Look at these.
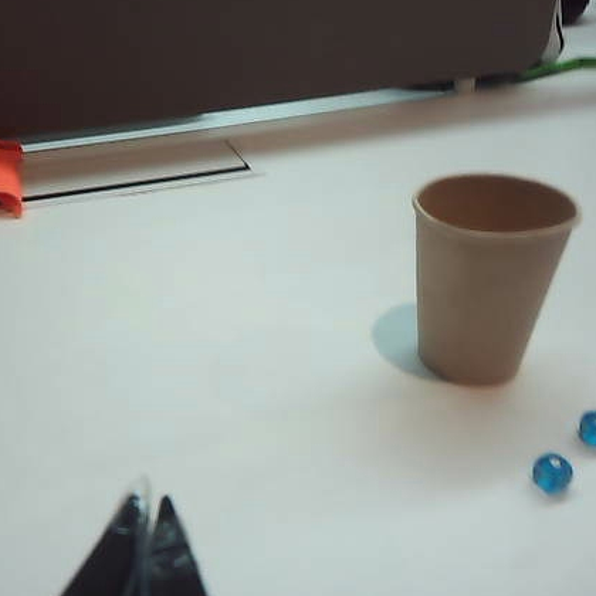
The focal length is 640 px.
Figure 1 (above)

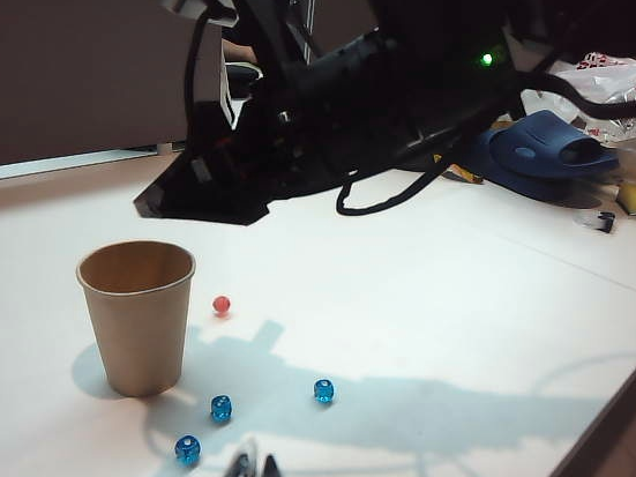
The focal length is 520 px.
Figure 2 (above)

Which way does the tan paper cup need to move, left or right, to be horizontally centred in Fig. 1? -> Left
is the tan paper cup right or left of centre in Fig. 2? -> Left
